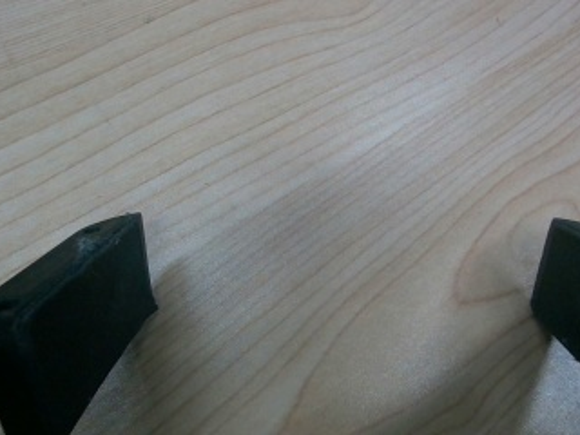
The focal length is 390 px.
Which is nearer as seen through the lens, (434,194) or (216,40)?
(434,194)

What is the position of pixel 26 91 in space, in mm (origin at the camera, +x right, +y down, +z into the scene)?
(-84, -40, 127)

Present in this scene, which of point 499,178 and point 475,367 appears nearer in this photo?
point 475,367

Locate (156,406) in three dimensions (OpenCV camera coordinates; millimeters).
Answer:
(-29, 42, 88)

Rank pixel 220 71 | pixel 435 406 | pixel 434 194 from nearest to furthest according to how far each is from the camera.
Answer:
1. pixel 435 406
2. pixel 434 194
3. pixel 220 71

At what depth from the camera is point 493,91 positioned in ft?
0.400

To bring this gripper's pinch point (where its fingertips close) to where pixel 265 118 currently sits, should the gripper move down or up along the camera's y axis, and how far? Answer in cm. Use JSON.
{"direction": "up", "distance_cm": 3.8}

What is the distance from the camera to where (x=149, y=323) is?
0.313ft

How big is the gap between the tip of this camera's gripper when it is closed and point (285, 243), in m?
0.018

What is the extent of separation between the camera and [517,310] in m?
0.093

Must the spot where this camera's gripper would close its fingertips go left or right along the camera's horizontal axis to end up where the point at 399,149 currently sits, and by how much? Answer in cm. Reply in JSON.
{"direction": "right", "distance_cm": 1.8}

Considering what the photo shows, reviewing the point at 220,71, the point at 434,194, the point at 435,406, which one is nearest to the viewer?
the point at 435,406

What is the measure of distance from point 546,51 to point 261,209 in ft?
0.362

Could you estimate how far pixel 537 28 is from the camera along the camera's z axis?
134 millimetres

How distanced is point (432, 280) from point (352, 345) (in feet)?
0.085

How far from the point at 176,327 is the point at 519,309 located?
0.083m

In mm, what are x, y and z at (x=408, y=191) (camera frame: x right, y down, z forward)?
(33, -7, 108)

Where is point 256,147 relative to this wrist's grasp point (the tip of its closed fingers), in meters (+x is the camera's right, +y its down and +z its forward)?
(-0.024, -0.028, 0.002)

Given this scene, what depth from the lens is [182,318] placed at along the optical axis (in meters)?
0.096

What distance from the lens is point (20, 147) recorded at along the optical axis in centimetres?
11.8

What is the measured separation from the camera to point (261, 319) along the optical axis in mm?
95

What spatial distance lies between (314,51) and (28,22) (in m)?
0.101

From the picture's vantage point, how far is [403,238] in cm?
10.2

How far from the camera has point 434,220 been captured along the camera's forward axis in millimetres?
104

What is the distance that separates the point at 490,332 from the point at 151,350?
8.0 cm

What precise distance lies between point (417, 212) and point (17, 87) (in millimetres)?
130
